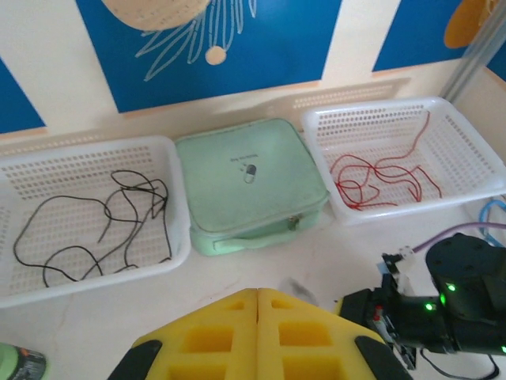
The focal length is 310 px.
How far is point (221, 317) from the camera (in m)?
0.073
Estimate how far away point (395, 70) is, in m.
0.708
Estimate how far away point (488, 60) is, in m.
0.719
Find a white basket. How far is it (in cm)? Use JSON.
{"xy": [373, 131], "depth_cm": 71.5}
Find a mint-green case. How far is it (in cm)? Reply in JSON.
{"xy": [255, 186], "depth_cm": 54.5}
